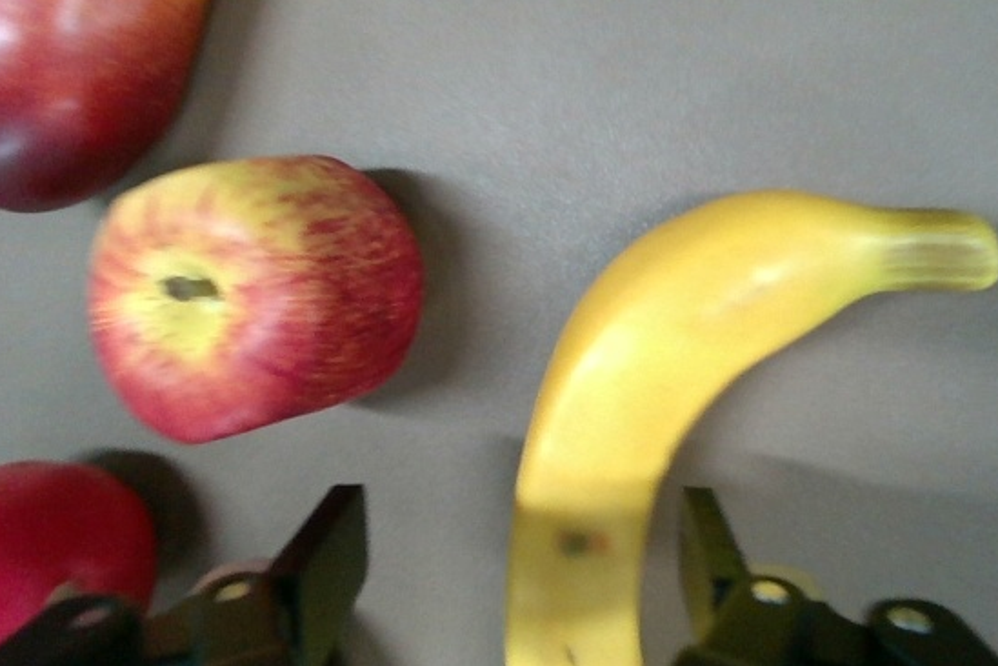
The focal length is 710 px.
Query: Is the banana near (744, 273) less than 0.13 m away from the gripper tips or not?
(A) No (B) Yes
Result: B
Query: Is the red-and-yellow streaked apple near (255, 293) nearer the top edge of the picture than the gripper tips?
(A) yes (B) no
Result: A
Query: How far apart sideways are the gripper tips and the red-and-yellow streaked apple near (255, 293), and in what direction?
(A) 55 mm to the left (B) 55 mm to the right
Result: A
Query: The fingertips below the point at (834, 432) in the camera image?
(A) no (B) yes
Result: B
